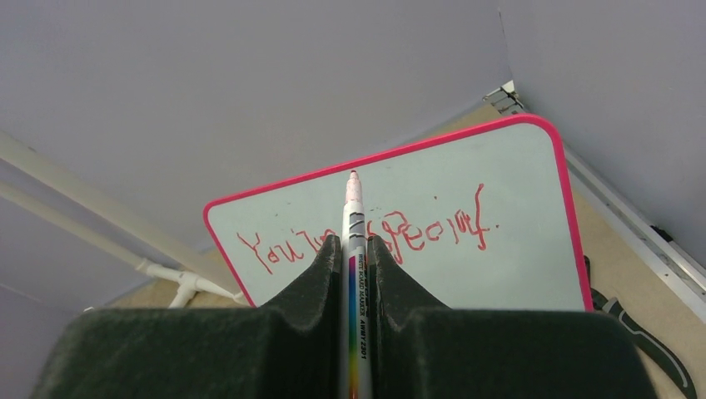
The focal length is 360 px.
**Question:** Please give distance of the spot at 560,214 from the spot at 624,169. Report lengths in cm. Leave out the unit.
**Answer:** 28.7

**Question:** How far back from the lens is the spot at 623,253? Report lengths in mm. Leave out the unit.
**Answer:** 414

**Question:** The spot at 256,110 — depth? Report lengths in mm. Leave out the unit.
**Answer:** 663

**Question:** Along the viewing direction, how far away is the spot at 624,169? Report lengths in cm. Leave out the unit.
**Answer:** 46.3

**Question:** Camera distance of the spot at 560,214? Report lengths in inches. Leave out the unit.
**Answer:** 10.3

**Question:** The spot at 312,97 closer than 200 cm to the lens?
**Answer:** Yes

